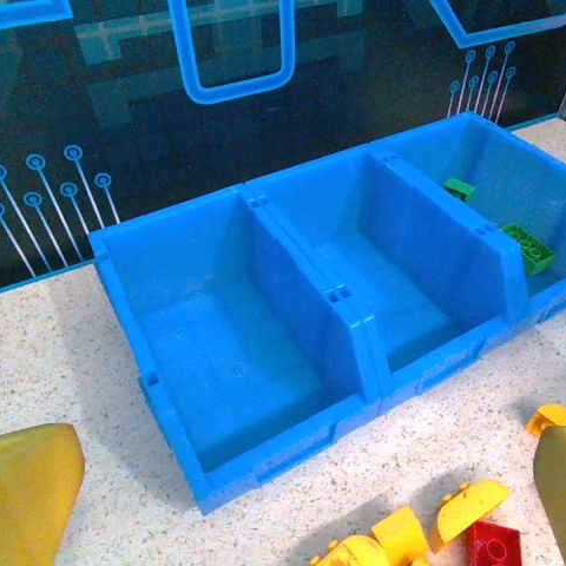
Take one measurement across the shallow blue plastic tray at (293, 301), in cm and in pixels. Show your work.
Actual span ~ 24.8 cm
Edges: (315, 161), (427, 387)
Apparent span = sqrt((427 - 315)**2 + (387 - 161)**2) = 252 px
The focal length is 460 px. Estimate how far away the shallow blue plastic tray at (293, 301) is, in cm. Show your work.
Distance = focal length * actual span / apparent span = 460 * 24.8 / 252 = 45.3 cm
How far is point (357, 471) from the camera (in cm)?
36.9
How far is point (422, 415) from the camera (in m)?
0.402
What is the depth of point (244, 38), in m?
0.482
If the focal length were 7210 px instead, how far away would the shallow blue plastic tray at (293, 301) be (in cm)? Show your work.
Distance = focal length * actual span / apparent span = 7210 * 24.8 / 252 = 709.6 cm
